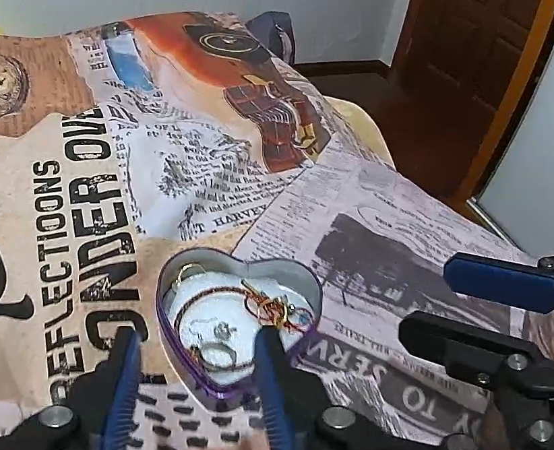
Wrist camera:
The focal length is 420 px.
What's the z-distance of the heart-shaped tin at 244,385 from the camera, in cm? About 20.4 cm
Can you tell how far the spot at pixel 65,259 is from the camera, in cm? About 26.2 cm
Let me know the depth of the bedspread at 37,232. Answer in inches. About 10.5 in
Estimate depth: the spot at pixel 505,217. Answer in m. About 1.215 m
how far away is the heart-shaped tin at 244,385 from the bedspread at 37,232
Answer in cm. About 18.8 cm
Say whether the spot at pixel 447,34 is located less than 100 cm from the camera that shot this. No
